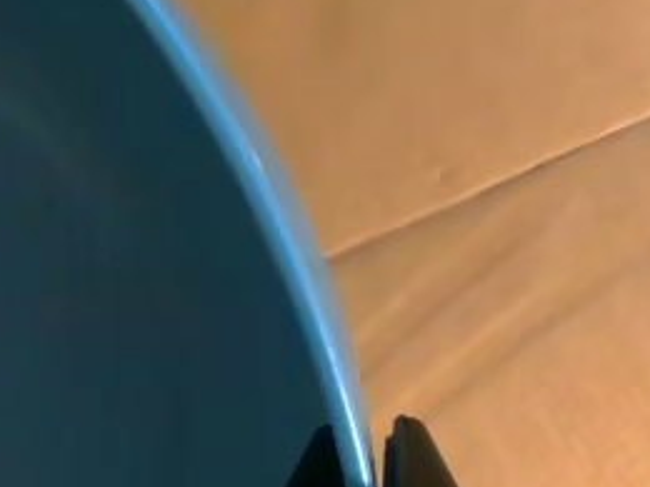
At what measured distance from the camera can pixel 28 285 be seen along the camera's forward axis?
130mm

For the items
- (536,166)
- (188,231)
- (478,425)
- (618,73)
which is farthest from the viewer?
(478,425)

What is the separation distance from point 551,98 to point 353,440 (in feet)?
0.715

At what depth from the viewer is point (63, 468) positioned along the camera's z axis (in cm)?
13.5

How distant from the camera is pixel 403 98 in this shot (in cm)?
29.4

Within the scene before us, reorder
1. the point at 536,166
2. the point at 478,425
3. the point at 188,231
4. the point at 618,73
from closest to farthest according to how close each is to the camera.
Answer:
the point at 188,231 → the point at 618,73 → the point at 536,166 → the point at 478,425

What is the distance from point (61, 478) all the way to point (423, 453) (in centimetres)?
7.3

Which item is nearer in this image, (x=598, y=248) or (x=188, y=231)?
(x=188, y=231)

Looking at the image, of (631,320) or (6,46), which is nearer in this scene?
(6,46)

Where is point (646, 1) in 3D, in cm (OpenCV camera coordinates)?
(10.5, -7.9, 25.6)

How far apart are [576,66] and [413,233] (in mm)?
89

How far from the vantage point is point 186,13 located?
303 mm

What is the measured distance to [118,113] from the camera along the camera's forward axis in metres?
0.115

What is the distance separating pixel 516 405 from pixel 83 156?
0.259 m

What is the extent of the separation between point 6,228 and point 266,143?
0.641ft

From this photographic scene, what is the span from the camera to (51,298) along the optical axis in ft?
0.424

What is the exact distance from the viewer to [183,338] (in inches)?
4.74

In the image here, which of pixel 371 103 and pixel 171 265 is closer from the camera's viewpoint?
pixel 171 265

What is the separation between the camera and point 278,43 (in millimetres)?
298

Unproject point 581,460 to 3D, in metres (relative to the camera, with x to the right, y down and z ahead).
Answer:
(0.107, 0.090, 0.340)

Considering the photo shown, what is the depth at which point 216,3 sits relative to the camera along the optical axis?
0.298 meters

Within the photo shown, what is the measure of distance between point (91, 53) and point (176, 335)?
0.042 metres

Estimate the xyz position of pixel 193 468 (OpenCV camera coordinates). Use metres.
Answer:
(-0.019, 0.033, 0.123)
